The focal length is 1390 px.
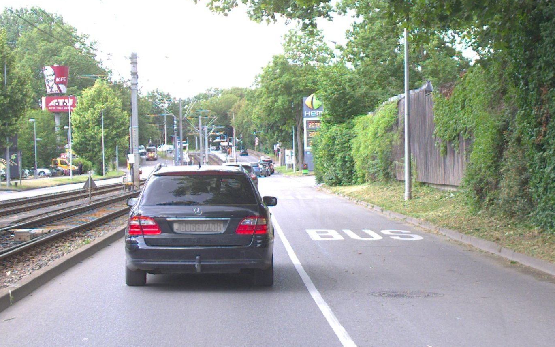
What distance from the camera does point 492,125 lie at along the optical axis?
1199 inches

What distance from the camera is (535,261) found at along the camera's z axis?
2039 centimetres

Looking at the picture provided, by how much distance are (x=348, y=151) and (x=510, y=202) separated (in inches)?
1631

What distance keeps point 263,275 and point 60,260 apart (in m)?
5.22

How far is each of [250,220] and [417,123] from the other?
117 ft

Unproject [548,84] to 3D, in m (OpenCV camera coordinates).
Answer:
(4.64, -1.50, 23.93)

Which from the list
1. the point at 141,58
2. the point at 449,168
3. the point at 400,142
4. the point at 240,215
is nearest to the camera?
the point at 240,215

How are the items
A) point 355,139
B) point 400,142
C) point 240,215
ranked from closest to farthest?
1. point 240,215
2. point 400,142
3. point 355,139

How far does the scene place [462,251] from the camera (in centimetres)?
2396

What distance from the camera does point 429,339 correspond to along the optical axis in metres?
12.2

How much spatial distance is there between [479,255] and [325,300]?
7.94m

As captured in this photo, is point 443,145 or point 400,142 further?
point 400,142

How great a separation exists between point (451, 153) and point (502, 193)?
1269 centimetres

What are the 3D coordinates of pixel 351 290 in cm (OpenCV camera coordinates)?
(89, 139, 1663)

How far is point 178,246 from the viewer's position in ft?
50.3

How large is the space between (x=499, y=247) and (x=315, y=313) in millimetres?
9636

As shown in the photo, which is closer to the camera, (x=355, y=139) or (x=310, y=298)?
(x=310, y=298)

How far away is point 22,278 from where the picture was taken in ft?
56.9

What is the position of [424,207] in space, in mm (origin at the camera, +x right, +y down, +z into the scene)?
(4034, 933, 38256)

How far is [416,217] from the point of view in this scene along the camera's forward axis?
118 ft

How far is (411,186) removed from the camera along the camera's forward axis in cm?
5042

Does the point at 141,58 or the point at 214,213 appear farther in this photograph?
the point at 141,58

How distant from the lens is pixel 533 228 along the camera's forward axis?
25.9m
